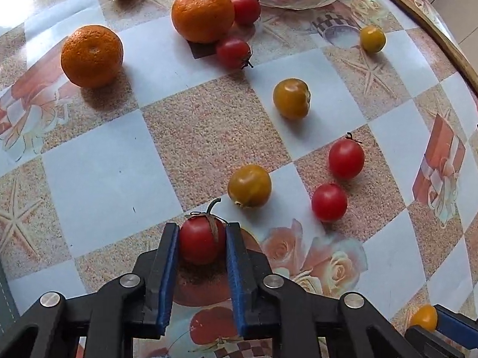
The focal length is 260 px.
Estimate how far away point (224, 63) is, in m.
0.147
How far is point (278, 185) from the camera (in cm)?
13.8
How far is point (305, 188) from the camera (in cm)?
13.8
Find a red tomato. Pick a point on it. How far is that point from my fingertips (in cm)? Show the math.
Where the fingertips would meet: at (202, 231), depth ~ 13.1 cm
Red tomato: at (200, 242), depth ~ 10.9 cm
Ahead = object depth - fingertip depth = 10.9 - 13.1 = -2.2 cm
Right of the fingertips ~ -0.1 cm
Down from the fingertips ~ -0.1 cm
Distance = sqrt(ahead**2 + right**2 + down**2) = sqrt((-2.2)**2 + (-0.1)**2 + (-0.1)**2) = 2.2 cm
